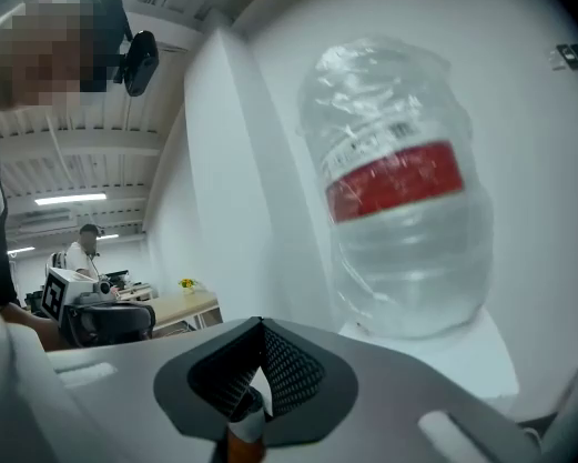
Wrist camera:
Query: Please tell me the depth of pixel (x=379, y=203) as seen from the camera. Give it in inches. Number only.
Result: 7
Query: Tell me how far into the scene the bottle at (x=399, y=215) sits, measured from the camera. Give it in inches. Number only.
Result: 7
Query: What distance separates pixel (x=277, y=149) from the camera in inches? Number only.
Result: 25
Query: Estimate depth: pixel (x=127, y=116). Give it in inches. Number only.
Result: 48
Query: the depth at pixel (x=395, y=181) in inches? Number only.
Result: 6
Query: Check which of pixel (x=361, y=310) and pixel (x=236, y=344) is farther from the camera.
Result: pixel (x=361, y=310)
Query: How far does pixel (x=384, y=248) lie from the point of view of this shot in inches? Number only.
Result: 7
